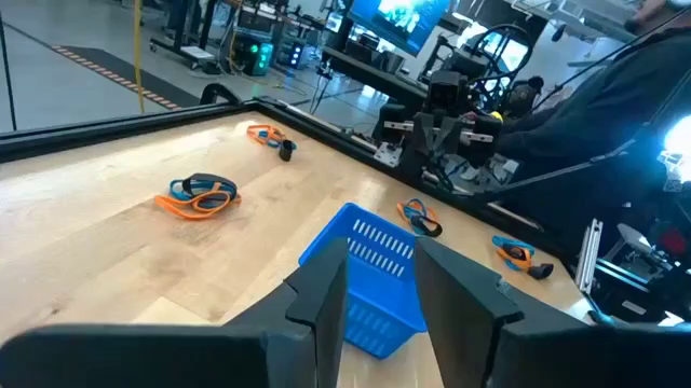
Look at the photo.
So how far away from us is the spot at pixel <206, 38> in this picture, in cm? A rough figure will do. 348cm
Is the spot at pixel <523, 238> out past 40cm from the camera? yes
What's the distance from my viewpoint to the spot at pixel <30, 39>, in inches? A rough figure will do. 103in
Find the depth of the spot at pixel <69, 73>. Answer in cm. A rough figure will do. 238cm
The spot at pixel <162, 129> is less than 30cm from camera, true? no
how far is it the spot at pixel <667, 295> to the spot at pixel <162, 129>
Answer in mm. 976mm
